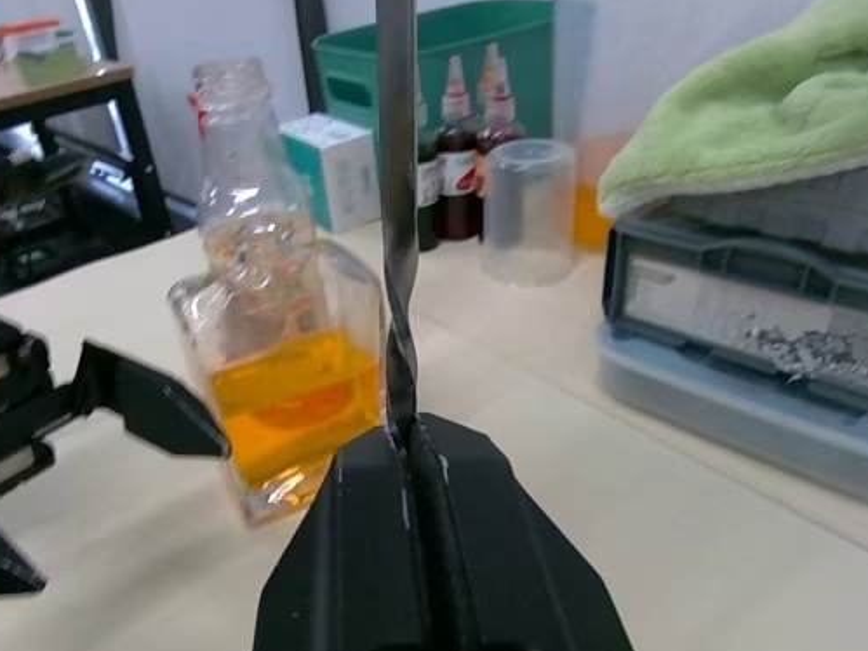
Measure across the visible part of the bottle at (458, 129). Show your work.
Physical span ≈ 14.1 cm
Edges: (458, 56), (458, 239)
Apparent span = 239 - 56 = 183 px
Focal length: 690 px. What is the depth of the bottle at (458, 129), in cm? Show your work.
Distance from the camera = focal length * physical span / apparent span = 690 * 14.1 / 183 = 53.2 cm
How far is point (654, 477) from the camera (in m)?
0.344
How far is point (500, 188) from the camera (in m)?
0.485
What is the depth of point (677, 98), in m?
0.333
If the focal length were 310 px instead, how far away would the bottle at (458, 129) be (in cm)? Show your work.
Distance from the camera = focal length * physical span / apparent span = 310 * 14.1 / 183 = 23.9 cm
